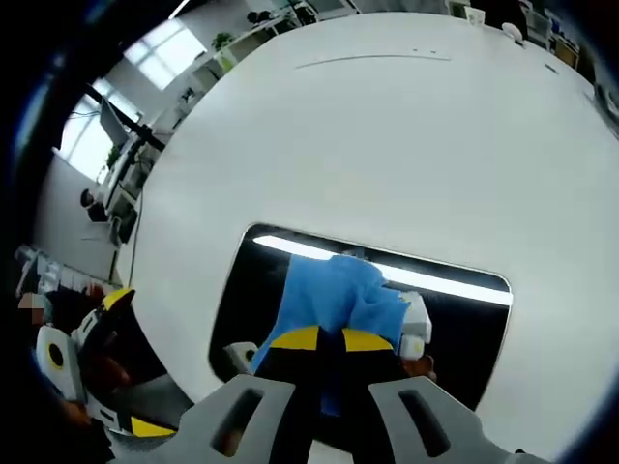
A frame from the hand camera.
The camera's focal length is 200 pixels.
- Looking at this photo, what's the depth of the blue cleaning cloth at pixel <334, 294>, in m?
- 0.113 m
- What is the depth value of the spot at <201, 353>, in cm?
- 16.8 cm
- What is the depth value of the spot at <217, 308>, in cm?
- 17.8 cm
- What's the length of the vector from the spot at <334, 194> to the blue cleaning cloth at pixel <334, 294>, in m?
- 0.092 m
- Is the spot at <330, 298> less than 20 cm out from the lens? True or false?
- True
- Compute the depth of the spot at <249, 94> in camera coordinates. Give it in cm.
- 33.7 cm
